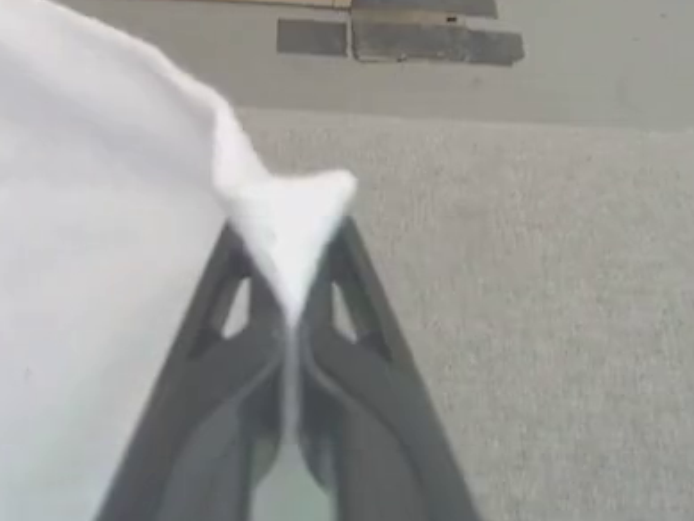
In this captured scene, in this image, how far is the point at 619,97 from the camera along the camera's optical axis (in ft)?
2.806

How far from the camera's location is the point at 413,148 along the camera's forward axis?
36.1cm

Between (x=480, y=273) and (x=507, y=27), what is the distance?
0.628 m

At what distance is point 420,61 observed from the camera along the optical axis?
0.859m

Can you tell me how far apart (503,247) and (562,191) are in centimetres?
4.1

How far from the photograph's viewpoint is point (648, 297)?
0.328 metres

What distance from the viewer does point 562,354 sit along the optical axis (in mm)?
309

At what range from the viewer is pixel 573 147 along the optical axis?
37.2 cm

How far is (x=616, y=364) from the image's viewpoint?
31.1cm

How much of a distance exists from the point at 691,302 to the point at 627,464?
0.230 ft

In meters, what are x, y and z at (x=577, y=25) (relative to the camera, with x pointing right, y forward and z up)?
(0.234, 0.901, 0.240)

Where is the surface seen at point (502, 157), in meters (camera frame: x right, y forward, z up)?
(0.062, 0.362, 0.042)

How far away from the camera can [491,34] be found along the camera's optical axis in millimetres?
876

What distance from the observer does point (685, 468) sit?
11.54 inches

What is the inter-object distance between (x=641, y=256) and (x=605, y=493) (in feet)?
0.309

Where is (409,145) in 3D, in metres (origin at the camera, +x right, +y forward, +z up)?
(0.025, 0.362, 0.047)
